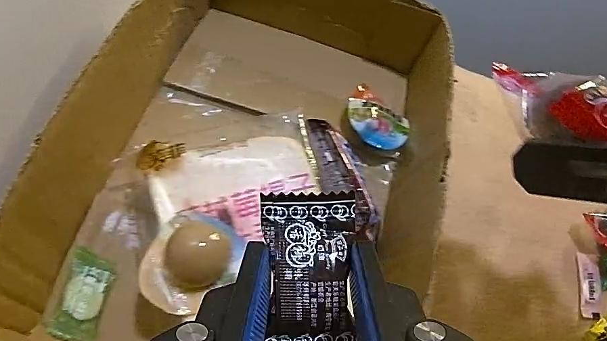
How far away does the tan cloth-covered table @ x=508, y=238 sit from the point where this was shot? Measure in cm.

It's roughly 24.5 cm from the lens.

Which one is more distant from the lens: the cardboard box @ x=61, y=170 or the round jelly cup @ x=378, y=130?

The round jelly cup lies farther out.

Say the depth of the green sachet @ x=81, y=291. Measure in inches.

Depth: 6.7 in.

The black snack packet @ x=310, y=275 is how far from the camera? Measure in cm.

Roughly 11.5 cm.

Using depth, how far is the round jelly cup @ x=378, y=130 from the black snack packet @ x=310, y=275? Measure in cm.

Somewhere around 13.7 cm.

